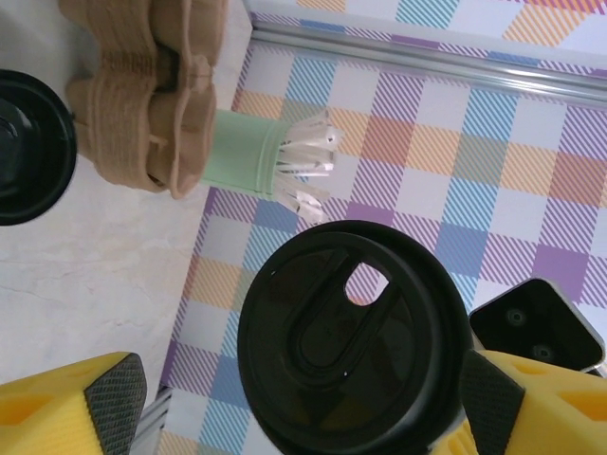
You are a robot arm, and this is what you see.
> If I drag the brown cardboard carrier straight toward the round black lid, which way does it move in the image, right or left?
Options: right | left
right
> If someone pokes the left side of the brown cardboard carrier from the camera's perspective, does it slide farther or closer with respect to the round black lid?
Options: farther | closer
closer
